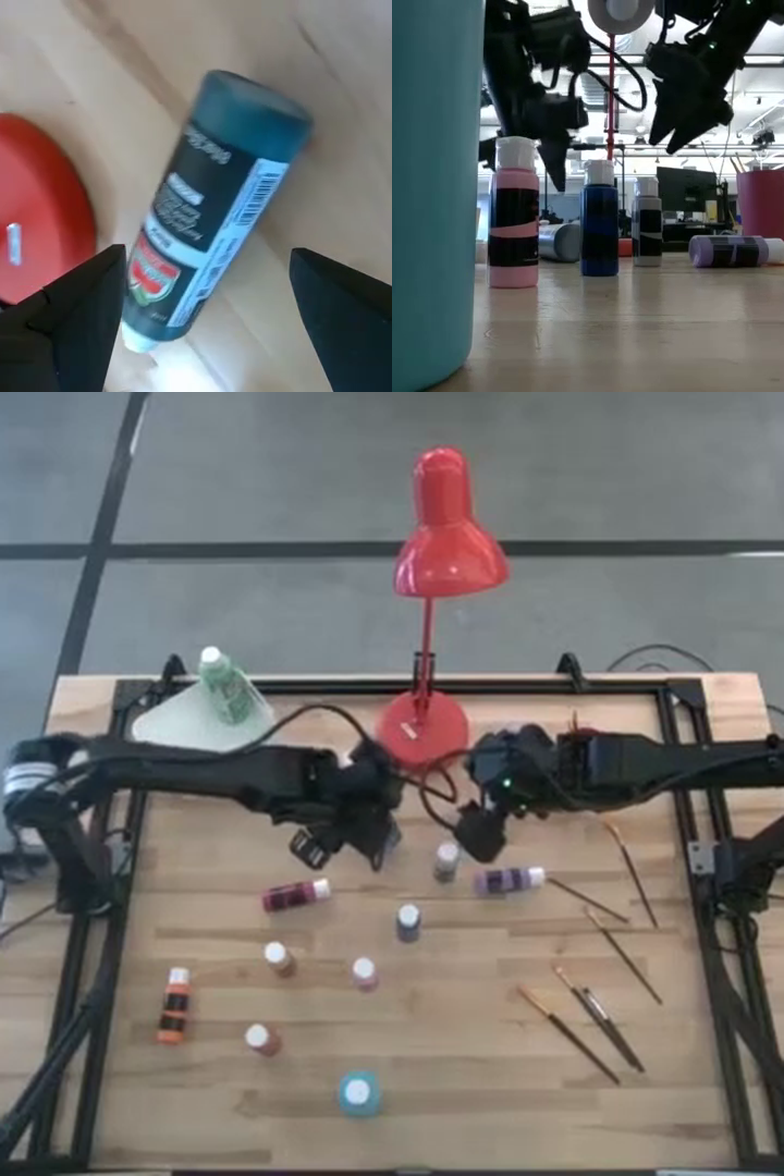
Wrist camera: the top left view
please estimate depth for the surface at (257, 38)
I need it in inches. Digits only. 6.4
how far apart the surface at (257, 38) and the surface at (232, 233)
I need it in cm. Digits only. 9.0
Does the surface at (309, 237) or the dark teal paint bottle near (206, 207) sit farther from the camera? surface at (309, 237)
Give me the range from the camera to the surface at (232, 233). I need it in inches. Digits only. 6.1
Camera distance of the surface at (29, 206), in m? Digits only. 0.223
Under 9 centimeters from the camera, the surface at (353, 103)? no
